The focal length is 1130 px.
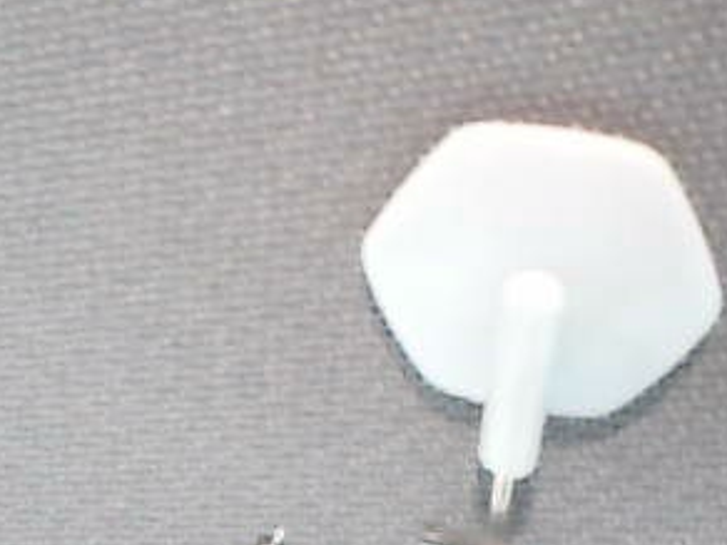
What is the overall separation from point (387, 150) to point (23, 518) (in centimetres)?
6.7

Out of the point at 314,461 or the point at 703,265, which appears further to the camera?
the point at 314,461

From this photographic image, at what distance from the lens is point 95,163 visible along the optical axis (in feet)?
0.350

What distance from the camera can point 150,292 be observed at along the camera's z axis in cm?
11.4

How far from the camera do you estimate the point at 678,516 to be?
0.383 ft

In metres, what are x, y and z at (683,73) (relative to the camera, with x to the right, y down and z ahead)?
(0.026, -0.016, 0.092)

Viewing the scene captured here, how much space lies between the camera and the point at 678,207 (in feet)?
0.314

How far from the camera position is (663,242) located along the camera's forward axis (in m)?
0.097

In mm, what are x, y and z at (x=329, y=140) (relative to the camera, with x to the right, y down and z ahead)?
(-3, -12, 101)

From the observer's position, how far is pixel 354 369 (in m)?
0.114

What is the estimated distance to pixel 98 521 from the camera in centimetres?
13.3

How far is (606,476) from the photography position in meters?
0.116

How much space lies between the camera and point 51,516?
134mm

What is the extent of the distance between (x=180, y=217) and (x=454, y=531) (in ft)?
0.147

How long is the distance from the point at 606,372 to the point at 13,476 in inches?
2.71

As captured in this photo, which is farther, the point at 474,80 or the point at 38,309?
the point at 38,309

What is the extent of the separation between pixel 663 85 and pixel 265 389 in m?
0.051

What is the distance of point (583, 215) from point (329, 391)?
34 millimetres

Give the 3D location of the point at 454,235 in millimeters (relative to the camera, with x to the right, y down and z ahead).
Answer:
(8, -3, 100)

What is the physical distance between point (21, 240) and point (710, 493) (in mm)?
72
